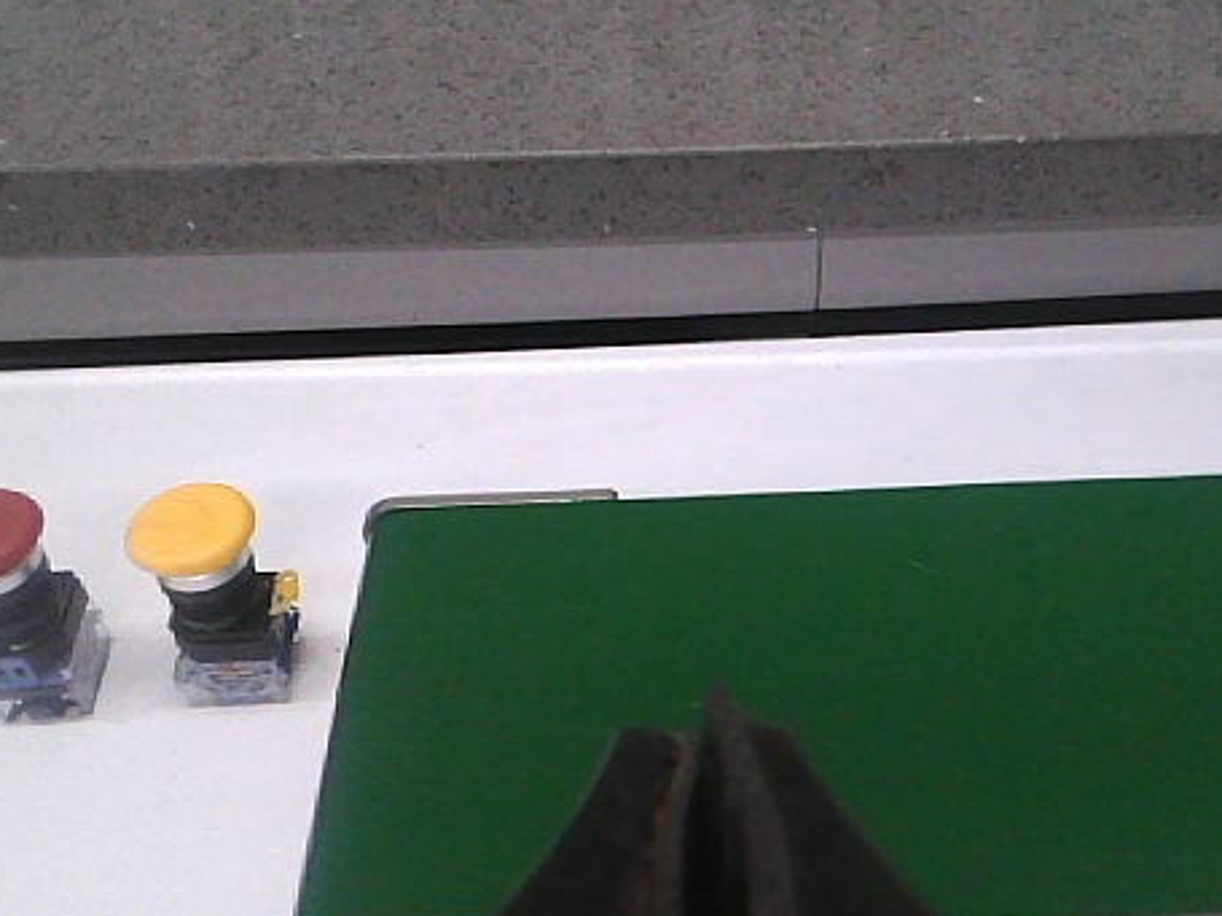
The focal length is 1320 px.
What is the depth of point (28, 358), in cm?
58.3
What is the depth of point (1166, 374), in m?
0.564
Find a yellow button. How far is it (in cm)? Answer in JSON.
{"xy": [189, 530], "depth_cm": 40.2}
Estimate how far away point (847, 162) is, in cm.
52.4
